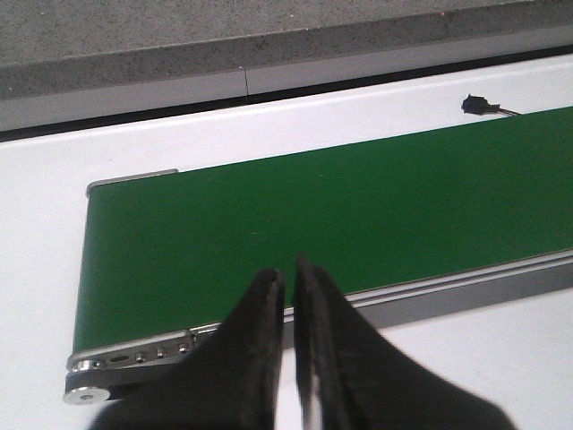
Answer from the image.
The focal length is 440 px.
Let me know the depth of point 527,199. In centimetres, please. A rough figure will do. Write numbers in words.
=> thirty-seven centimetres
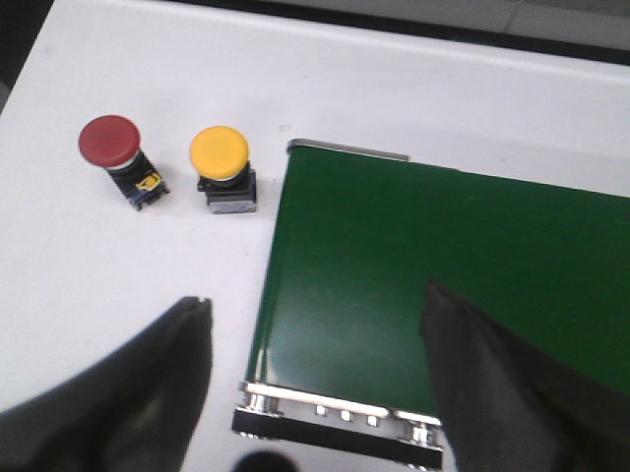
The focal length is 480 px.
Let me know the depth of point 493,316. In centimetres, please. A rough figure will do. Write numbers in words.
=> twenty-eight centimetres
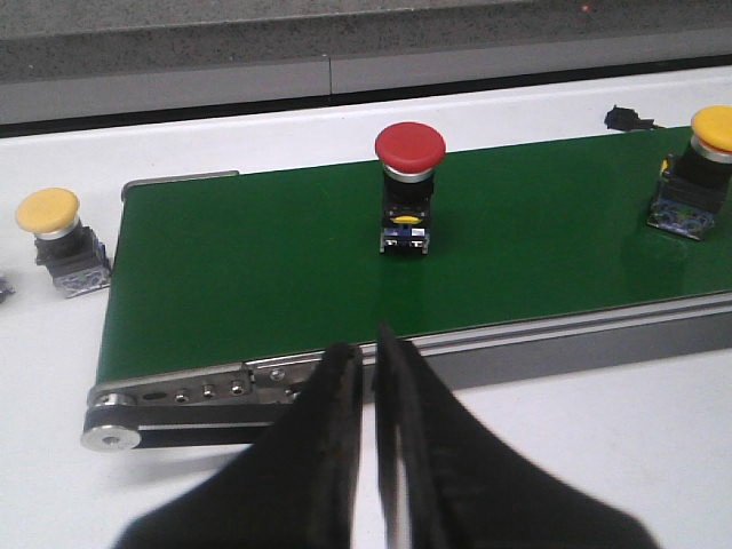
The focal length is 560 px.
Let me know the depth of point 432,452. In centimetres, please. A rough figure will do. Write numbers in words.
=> seven centimetres
